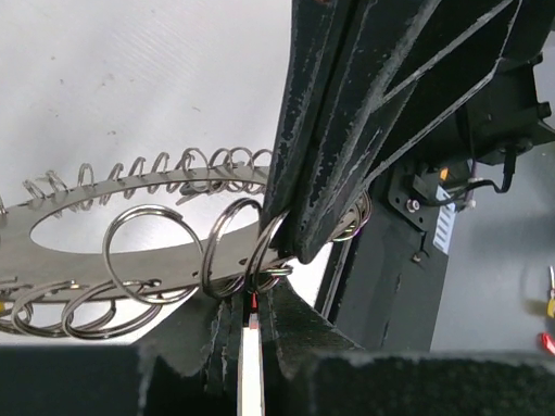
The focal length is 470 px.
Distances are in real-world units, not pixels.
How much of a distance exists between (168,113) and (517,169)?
514 mm

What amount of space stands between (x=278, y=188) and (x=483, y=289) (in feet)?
1.75

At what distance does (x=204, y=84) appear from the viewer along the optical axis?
0.38 metres

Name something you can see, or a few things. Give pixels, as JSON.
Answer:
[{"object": "keyring", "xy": [62, 255]}]

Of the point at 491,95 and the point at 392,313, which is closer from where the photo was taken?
the point at 491,95

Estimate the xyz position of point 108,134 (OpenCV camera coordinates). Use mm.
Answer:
(-119, -52, 326)

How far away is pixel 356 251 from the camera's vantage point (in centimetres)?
45.4

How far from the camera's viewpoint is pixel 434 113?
0.420 feet

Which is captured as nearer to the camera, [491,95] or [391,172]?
[491,95]

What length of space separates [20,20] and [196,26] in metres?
0.14

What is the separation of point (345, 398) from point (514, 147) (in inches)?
18.09

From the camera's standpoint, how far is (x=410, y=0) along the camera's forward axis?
8.6 centimetres

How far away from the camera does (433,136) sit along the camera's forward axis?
1.633 feet

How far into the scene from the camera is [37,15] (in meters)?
0.31

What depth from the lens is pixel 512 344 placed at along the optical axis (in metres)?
0.58

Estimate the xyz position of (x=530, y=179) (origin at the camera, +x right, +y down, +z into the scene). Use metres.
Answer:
(0.357, -0.040, 0.678)

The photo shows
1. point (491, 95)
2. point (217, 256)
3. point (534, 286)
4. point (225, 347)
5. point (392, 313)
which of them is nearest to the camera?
point (225, 347)

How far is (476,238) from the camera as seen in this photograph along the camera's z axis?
1.884 feet
